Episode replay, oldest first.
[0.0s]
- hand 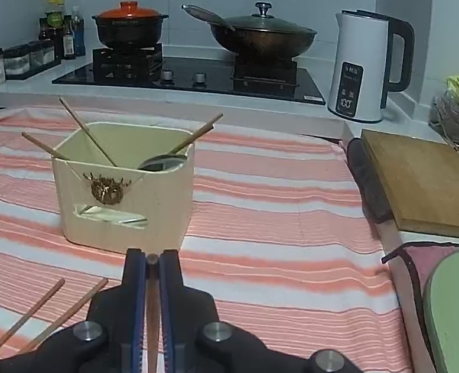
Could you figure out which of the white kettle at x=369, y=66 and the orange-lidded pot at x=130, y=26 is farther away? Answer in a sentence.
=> As for the white kettle at x=369, y=66 and the orange-lidded pot at x=130, y=26, the farther away is the orange-lidded pot.
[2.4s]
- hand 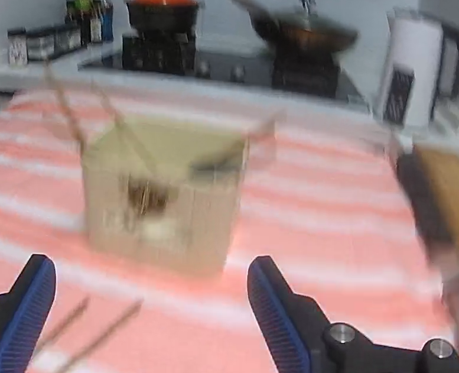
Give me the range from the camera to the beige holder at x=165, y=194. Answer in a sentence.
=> The camera is separated from the beige holder at x=165, y=194 by 33.5 cm.
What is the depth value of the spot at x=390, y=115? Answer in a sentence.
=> The image puts the spot at x=390, y=115 at a depth of 72.8 cm.
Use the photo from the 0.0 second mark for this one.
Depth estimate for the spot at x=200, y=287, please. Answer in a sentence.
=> Along the camera's viewing axis, the spot at x=200, y=287 is 40.7 cm out.
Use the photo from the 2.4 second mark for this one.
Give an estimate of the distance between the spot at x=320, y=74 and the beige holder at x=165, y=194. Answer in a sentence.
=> From the spot at x=320, y=74 to the beige holder at x=165, y=194 it is 74.4 cm.
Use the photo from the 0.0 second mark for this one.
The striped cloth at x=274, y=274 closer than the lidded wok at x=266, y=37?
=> Yes
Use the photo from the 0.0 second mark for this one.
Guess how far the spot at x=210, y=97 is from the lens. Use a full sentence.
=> The distance between the camera and the spot at x=210, y=97 comes out to 86.1 cm.
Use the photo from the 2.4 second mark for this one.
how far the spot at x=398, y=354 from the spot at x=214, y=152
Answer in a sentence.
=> The spot at x=398, y=354 and the spot at x=214, y=152 sit about 37.2 cm from each other.
